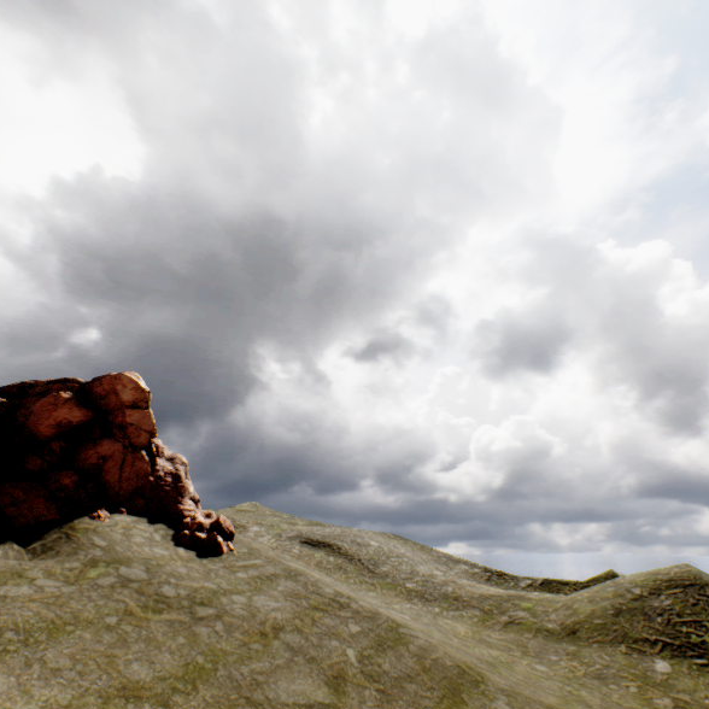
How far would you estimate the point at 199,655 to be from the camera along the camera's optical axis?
1233 centimetres

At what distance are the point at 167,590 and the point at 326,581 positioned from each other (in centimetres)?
904

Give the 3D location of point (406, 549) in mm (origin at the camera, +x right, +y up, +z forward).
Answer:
(7182, -26960, 52712)

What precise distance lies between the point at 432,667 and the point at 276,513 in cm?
6270

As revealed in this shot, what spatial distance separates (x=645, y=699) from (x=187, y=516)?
25736 millimetres

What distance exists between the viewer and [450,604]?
30986mm

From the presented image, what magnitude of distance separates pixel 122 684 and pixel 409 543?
5554 centimetres

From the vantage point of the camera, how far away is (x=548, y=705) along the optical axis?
1482 cm

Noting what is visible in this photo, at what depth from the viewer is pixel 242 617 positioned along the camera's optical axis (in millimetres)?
15024

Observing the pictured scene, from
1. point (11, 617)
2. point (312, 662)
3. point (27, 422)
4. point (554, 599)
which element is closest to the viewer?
point (11, 617)

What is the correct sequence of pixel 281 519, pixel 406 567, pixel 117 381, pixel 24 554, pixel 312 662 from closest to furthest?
pixel 312 662, pixel 24 554, pixel 117 381, pixel 406 567, pixel 281 519

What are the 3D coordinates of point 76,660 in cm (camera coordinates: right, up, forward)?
(-757, -837, 1039)

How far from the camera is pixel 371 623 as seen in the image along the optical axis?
55.6 ft

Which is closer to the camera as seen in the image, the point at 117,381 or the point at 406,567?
the point at 117,381

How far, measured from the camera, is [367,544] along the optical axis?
4415 centimetres

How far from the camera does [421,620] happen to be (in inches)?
943

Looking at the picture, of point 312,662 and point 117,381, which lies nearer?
point 312,662

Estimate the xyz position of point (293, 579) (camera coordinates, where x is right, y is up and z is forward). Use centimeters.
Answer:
(-312, -1157, 1957)

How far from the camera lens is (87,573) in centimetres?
1457

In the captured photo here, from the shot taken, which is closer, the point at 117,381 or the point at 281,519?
the point at 117,381

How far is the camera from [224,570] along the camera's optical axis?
729 inches

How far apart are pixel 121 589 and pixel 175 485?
10226mm

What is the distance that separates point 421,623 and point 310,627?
991 cm
